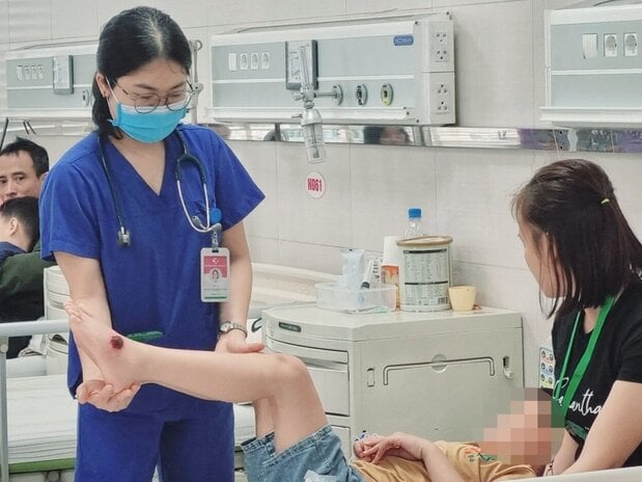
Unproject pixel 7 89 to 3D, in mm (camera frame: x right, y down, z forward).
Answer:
(-1677, -808, 6465)

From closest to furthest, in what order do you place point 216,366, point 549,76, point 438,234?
1. point 216,366
2. point 549,76
3. point 438,234

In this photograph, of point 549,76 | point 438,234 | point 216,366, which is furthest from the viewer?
point 438,234

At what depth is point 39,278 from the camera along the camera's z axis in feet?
15.6

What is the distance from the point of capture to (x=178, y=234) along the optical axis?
2588 millimetres

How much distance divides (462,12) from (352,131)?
0.62m

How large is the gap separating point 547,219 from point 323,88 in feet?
6.02

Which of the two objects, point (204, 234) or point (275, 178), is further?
point (275, 178)

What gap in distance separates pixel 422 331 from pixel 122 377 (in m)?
1.53

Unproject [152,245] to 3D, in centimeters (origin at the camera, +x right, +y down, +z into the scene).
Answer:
(-35, 1, 254)

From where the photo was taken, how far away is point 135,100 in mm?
2502

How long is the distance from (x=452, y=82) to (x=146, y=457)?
73.2 inches

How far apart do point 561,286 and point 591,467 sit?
380 millimetres

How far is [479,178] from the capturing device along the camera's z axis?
3.93 meters

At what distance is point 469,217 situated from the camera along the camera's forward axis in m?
3.99

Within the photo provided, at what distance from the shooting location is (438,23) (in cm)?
391

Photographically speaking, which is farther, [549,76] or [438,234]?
[438,234]

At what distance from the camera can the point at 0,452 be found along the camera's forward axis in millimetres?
3433

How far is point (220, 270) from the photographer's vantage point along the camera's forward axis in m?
2.58

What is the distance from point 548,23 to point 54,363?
2.36 m

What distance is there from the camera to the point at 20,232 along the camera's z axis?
4.83 m

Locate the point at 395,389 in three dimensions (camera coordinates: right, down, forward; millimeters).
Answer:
(230, 455, 3733)

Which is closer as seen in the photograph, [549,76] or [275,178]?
[549,76]
